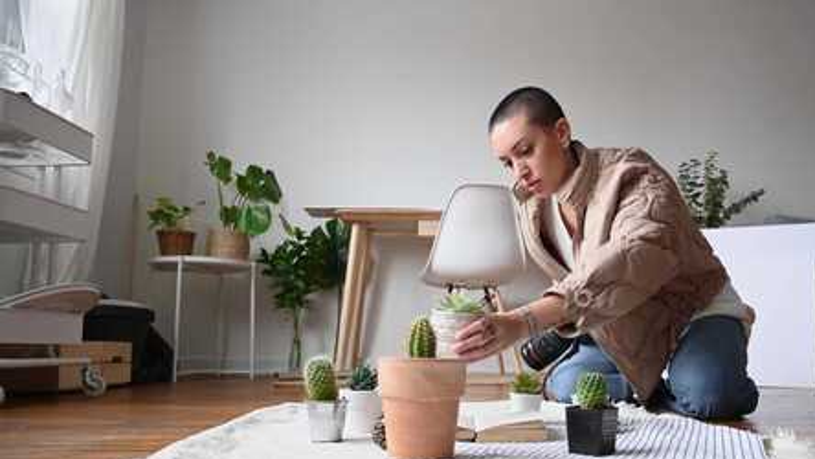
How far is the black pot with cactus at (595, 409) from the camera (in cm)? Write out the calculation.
Edge pixels: (592, 372), (592, 456)
Physical span: about 11.1 cm
Span in the image = 456 - 372 = 84 px
Focal length: about 660 px
Depth = focal length * physical span / span in the image = 660 * 11.1 / 84 = 87.2 cm
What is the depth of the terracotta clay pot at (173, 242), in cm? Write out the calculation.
Edge pixels: (156, 241), (195, 240)
Physical span: about 17.3 cm
Span in the image = sqrt((195 - 156)^2 + (241 - 240)^2) = 39 px
Depth = focal length * physical span / span in the image = 660 * 17.3 / 39 = 292.8 cm
